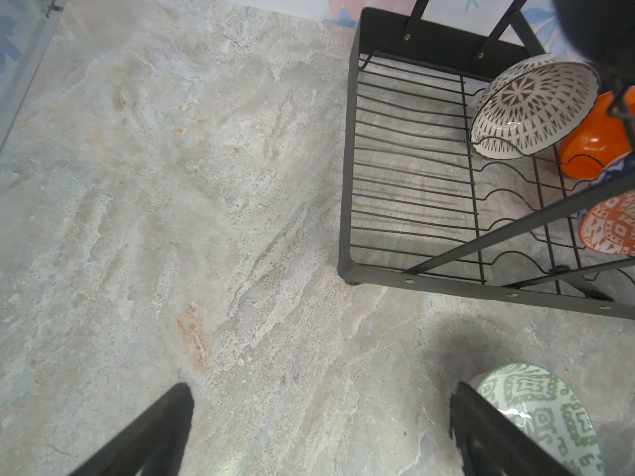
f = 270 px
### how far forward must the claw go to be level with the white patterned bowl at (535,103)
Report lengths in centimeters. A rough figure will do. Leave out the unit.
28

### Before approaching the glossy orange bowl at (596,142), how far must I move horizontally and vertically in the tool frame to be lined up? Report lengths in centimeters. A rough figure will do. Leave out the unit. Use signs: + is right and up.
(33, 4)

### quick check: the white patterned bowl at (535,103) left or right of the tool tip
right

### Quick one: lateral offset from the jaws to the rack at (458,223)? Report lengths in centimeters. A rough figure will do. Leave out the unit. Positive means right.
16

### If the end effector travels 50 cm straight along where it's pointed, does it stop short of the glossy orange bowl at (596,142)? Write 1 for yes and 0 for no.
0

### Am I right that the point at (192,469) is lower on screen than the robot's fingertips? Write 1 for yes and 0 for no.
1

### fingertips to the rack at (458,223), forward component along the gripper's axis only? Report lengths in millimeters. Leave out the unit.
224

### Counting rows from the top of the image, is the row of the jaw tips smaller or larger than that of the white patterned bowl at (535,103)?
larger

